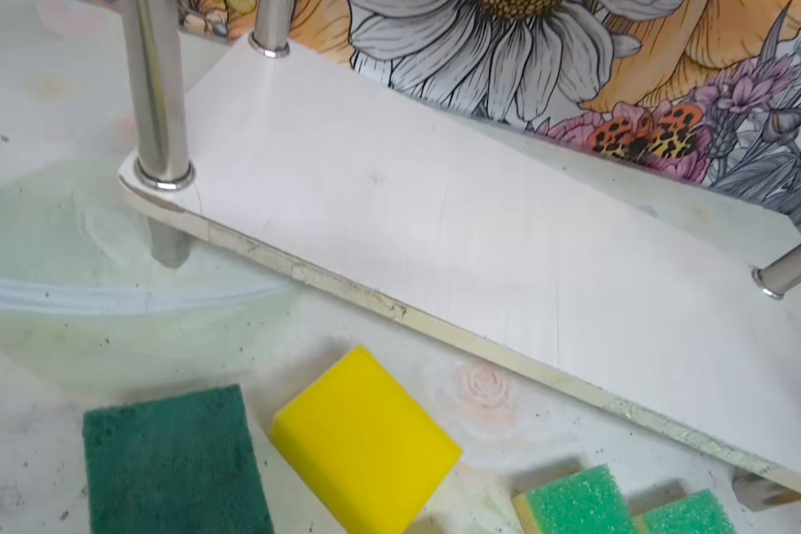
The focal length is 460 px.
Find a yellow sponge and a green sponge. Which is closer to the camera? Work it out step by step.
Yellow sponge: pixel (356, 436), depth ≈ 24.4 cm
Green sponge: pixel (175, 493), depth ≈ 19.4 cm
Compare the depths: 19.4 < 24.4
Closer to the camera: green sponge
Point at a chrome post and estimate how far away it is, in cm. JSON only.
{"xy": [270, 33], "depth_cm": 33.4}
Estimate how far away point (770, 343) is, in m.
0.353
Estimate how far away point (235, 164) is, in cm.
27.1
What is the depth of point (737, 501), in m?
0.347
